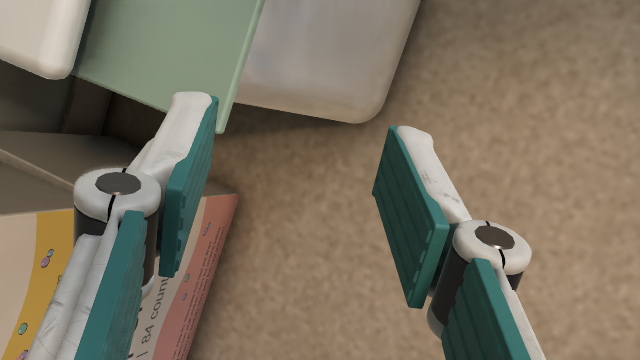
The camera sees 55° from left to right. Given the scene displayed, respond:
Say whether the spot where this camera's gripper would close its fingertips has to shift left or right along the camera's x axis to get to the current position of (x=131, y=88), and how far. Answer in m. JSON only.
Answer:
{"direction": "left", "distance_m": 0.088}

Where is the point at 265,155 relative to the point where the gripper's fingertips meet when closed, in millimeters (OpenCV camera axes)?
(-70, -32, 673)

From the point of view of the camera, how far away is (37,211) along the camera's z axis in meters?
0.55

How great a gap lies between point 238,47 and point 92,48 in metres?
0.09

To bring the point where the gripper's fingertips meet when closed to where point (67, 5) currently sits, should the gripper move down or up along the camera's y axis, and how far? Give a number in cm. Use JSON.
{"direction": "up", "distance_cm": 7.9}

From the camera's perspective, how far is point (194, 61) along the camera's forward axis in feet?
0.96

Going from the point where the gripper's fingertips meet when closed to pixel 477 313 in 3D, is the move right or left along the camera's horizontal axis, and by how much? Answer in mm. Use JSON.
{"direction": "right", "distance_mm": 36}

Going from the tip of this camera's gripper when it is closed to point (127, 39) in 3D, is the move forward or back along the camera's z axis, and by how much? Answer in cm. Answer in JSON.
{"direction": "forward", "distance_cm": 13.3}

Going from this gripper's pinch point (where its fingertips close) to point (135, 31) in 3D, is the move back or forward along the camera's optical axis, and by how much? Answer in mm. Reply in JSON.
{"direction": "forward", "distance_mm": 131}

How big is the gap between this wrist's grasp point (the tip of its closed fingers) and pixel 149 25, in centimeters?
16.7

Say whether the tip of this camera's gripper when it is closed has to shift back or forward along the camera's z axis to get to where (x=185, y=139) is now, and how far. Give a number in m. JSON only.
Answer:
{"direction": "back", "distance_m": 0.024}

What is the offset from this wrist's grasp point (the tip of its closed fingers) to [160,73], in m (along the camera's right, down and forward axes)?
(-0.072, -0.050, 0.126)

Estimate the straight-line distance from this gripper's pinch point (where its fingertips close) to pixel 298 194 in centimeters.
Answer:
65.7

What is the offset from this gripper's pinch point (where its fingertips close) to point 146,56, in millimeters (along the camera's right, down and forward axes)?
(-80, -59, 129)

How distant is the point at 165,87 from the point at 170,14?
0.04 m

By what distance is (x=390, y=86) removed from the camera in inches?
30.59

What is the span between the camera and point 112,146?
873 millimetres

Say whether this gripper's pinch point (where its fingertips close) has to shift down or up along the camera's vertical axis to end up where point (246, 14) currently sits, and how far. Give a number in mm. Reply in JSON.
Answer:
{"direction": "up", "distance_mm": 74}

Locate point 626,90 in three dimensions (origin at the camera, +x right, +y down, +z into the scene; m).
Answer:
(0.340, -0.099, 0.678)
